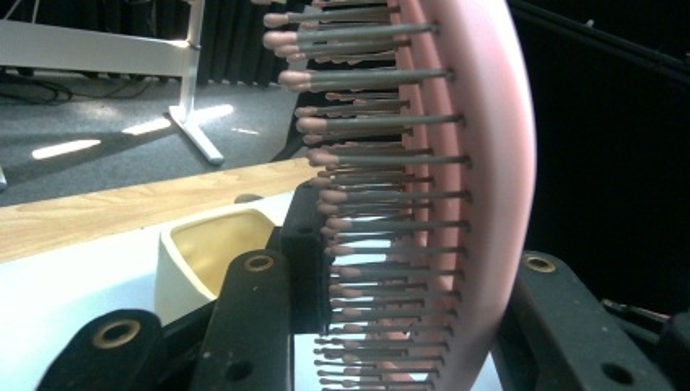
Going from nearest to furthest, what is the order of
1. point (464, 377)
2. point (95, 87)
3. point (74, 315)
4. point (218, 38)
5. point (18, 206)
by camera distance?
1. point (464, 377)
2. point (74, 315)
3. point (18, 206)
4. point (95, 87)
5. point (218, 38)

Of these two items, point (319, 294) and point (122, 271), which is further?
point (122, 271)

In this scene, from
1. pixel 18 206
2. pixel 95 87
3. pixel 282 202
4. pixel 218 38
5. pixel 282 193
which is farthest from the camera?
pixel 218 38

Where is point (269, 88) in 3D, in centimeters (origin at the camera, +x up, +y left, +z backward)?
(76.0, 53.6, -250.2)

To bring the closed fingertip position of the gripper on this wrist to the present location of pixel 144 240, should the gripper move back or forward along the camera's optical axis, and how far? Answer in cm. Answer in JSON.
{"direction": "forward", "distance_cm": 24.0}

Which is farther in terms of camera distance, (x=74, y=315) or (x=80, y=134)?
(x=80, y=134)

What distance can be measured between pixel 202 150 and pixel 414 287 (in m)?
1.66

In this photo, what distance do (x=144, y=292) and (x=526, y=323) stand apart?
0.33 m

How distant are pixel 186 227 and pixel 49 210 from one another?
235 millimetres

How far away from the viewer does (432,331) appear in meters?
0.07

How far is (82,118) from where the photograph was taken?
151.1cm

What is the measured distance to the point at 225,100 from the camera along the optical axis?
2.12 m

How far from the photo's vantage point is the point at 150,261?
33.5 cm

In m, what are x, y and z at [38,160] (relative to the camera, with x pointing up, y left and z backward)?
(0.126, 1.083, -1.237)

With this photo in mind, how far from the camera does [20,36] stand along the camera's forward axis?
1.19 metres

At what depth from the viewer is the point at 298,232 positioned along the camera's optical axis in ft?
0.27

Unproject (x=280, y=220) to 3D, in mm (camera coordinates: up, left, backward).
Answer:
(-31, 82, -453)

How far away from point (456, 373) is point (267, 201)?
0.42m

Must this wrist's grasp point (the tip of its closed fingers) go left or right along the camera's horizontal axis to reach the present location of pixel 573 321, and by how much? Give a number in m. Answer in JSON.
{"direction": "right", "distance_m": 0.029}

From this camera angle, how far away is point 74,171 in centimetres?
125.3

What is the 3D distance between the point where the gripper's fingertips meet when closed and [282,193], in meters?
0.43

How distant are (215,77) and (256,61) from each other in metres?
0.29

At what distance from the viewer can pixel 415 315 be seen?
76 mm

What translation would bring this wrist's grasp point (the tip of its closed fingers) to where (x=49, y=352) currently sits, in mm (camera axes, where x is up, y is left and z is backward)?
(-103, 217, -133)

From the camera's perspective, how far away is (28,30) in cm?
119.1

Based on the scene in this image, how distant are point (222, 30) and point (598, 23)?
1.85 m

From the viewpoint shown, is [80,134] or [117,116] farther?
[117,116]
